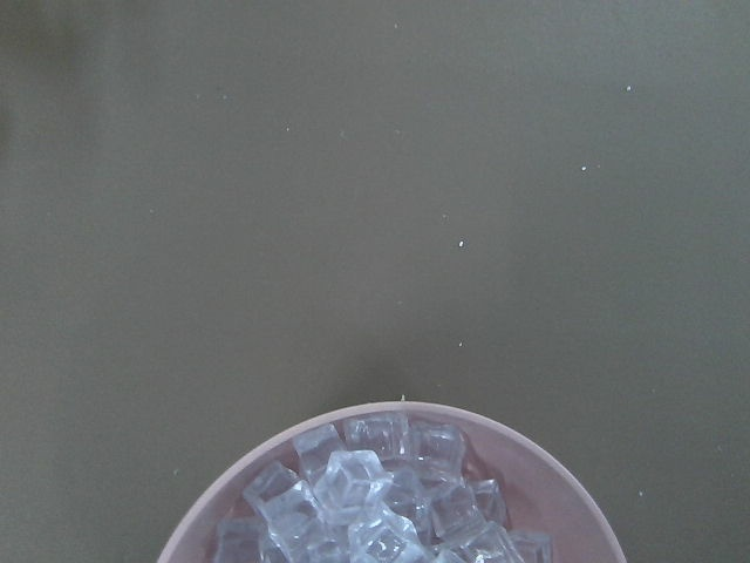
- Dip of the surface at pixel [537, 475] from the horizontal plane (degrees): 77
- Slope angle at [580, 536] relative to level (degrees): 76
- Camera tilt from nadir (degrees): 9
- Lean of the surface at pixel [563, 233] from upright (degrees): 90
